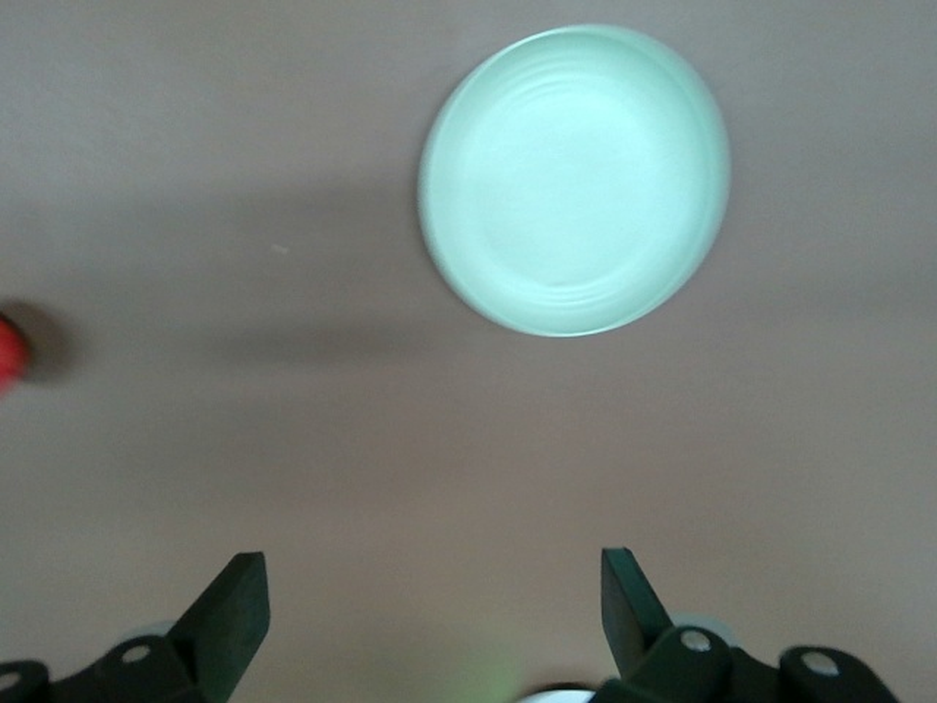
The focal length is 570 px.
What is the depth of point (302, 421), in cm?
51.2
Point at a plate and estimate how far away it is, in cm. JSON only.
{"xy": [574, 167], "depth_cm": 43.7}
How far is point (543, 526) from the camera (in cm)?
55.4
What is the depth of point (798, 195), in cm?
44.7
